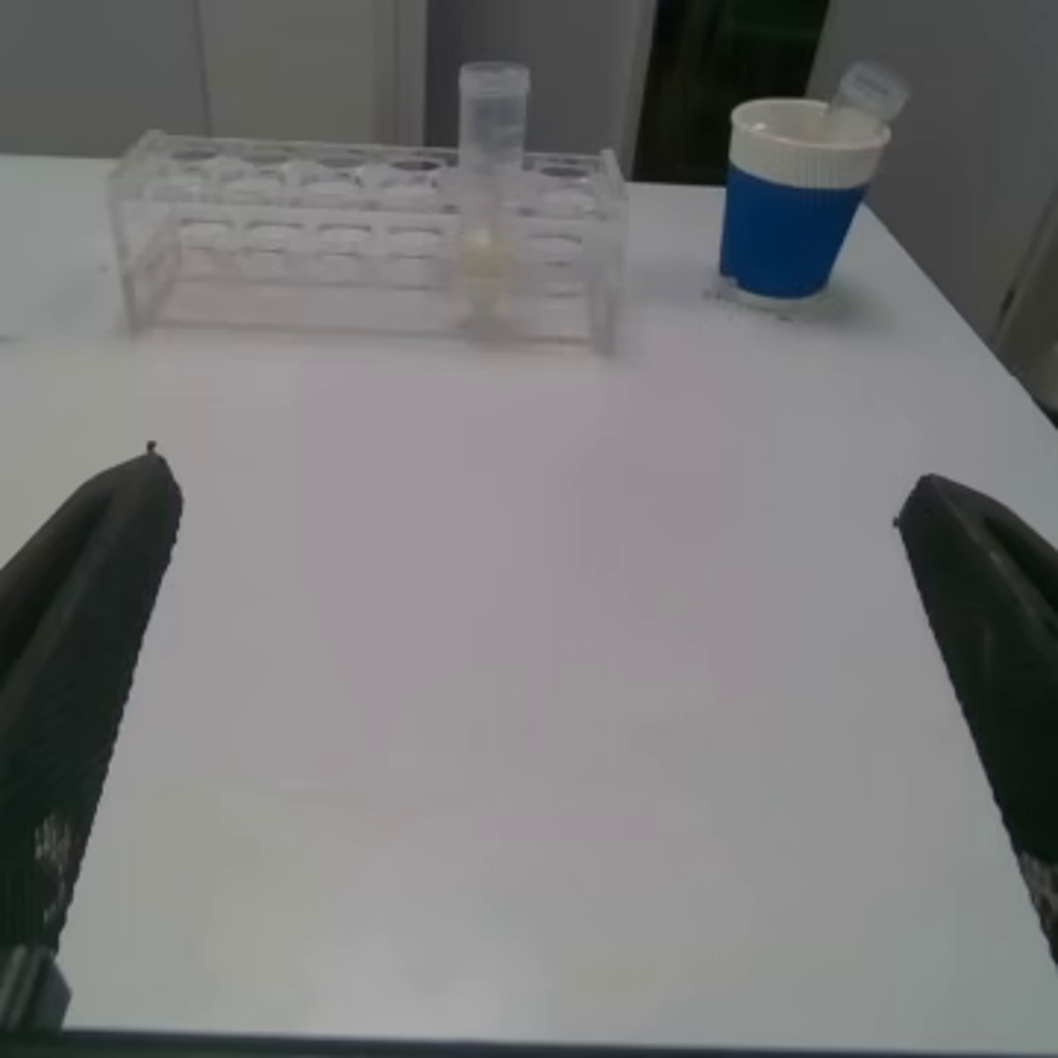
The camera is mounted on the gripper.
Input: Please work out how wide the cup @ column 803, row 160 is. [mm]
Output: 64 mm
